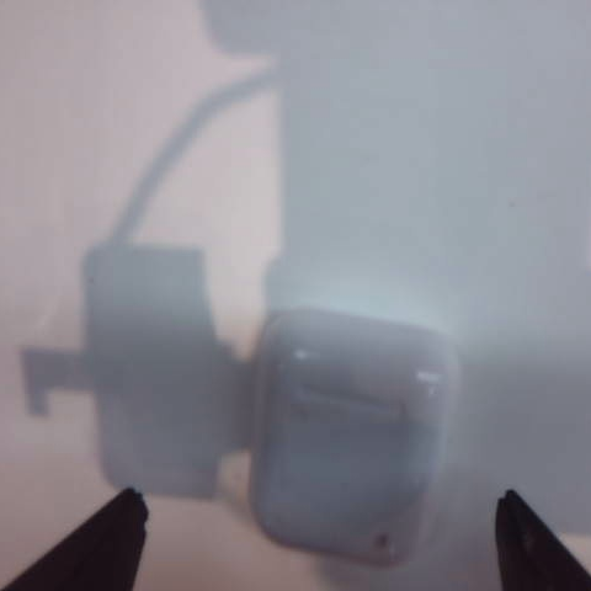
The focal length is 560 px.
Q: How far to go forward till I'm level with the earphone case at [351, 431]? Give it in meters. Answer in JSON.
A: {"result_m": 0.027}
